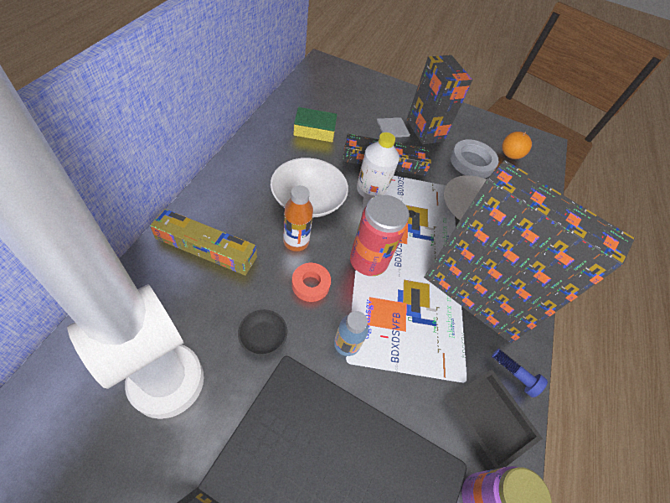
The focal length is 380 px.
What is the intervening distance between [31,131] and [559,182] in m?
1.014

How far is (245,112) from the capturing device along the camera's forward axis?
951 mm

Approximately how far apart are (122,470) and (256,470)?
0.565ft

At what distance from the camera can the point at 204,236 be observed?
665 mm

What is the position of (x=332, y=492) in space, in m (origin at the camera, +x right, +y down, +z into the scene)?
(-0.004, 0.316, 0.505)

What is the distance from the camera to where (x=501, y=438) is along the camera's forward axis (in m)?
0.580

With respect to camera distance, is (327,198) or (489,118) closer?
(327,198)

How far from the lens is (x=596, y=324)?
167.1 cm

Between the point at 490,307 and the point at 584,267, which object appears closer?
the point at 584,267

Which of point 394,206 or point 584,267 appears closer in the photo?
point 584,267

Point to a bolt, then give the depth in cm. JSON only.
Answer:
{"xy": [522, 375], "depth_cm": 61.6}

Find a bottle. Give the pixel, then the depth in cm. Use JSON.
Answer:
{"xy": [351, 334], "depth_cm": 56.4}

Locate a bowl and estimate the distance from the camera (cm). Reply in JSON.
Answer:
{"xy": [262, 332], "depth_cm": 62.2}

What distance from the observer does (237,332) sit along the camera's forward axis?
62.0cm

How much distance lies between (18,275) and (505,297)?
28.01 inches

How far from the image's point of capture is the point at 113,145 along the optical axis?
59.1 centimetres

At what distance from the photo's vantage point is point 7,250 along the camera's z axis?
493 millimetres

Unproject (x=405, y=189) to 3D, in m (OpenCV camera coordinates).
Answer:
(0.157, -0.138, 0.851)

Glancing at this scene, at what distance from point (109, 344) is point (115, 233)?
1.213ft

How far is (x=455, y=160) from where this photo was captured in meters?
0.905
